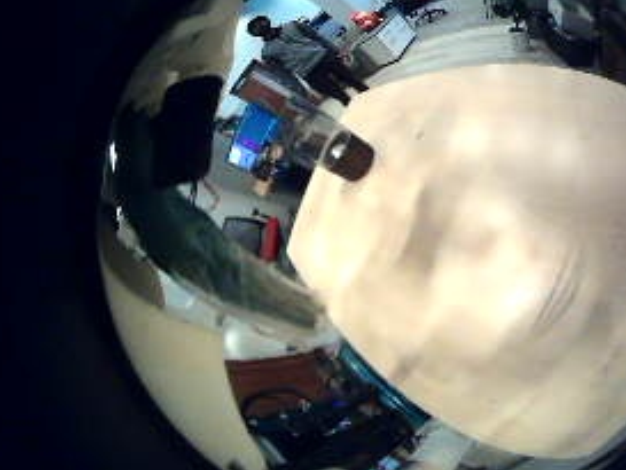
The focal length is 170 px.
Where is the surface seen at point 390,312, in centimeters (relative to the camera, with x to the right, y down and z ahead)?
(13.1, 15.2, 29.0)

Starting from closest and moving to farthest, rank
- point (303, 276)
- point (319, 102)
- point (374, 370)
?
point (374, 370)
point (303, 276)
point (319, 102)

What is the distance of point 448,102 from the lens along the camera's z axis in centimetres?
22.2

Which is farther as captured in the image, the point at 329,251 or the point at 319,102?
the point at 319,102

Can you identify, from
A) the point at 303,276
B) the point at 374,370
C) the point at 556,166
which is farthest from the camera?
the point at 303,276

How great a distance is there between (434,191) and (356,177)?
22.8 cm

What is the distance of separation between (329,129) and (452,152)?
0.261 metres

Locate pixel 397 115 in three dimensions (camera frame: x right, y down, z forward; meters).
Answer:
(0.192, -0.323, 0.357)

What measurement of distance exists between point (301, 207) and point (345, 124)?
1.245 ft

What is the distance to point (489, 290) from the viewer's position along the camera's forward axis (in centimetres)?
14.0

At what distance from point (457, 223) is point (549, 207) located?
14.3 cm

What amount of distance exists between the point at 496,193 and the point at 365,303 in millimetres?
331

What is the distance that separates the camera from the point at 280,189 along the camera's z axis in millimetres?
2359

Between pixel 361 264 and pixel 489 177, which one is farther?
pixel 361 264

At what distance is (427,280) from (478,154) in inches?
9.29

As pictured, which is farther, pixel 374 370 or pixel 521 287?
pixel 374 370

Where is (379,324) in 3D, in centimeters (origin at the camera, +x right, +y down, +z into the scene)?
(11.5, 18.3, 31.2)

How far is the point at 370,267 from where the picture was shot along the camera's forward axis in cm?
35.5

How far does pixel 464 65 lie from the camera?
65.8 cm

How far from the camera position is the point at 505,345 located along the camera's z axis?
4.13 inches

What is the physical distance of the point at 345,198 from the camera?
0.486 m

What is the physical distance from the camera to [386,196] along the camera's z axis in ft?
1.129

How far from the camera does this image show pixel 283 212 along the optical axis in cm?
291.5
